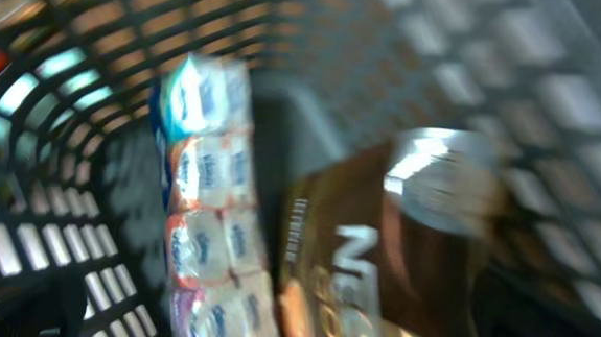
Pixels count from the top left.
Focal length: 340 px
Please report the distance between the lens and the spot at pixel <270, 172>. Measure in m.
0.324 meters
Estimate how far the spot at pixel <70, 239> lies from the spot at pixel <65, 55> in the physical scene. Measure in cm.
12.4 centimeters
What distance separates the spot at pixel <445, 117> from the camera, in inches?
8.6 inches
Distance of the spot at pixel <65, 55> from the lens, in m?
0.188 meters
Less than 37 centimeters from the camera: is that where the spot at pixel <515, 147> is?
yes
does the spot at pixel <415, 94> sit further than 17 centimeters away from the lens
yes
